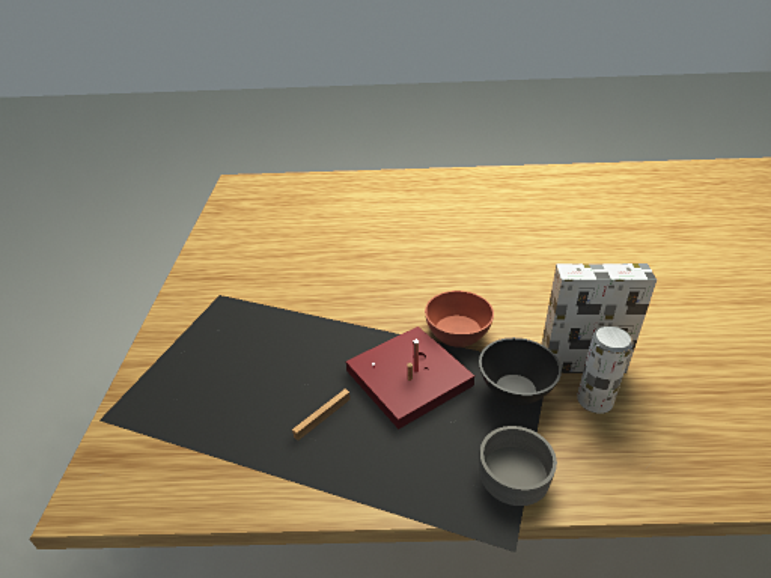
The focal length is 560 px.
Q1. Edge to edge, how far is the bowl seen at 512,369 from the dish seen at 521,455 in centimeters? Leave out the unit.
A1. 4.5

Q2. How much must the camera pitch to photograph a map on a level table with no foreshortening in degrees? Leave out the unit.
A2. 53

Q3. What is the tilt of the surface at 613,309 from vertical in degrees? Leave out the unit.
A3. 0

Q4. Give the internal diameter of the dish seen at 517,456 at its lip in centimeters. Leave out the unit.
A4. 8.9

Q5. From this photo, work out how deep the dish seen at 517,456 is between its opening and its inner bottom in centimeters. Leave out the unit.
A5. 3.7

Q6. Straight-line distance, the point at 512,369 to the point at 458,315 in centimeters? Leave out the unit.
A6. 16.5

